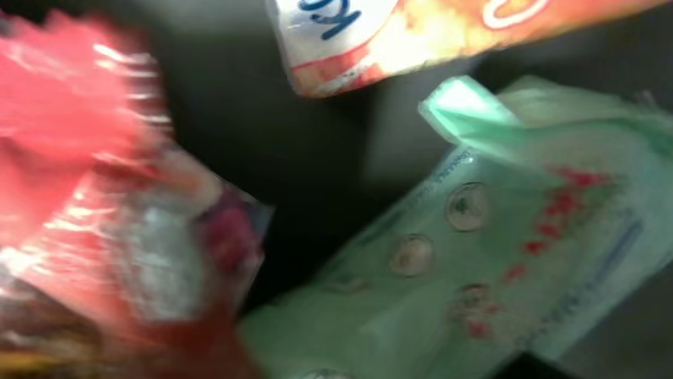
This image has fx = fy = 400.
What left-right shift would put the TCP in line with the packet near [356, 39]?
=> Right: 1.3 cm
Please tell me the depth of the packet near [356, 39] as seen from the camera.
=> 7.4 cm
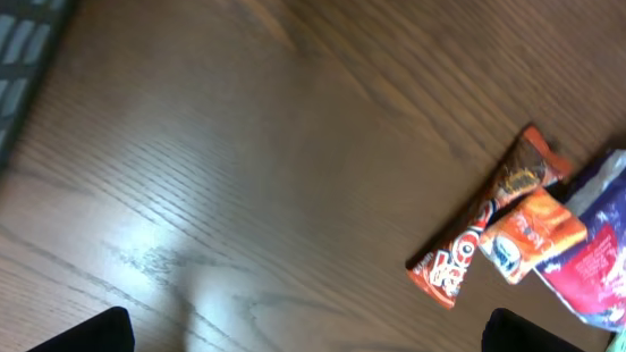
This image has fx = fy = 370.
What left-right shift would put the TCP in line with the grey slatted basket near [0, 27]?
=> Left: 14.5 cm
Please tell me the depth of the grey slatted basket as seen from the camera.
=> 17.3 cm
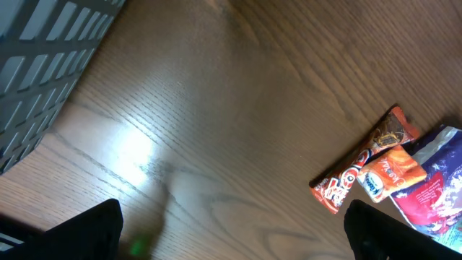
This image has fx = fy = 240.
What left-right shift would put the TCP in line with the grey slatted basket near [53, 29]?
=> Left: 10.4 cm
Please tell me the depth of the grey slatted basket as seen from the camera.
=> 13.6 cm
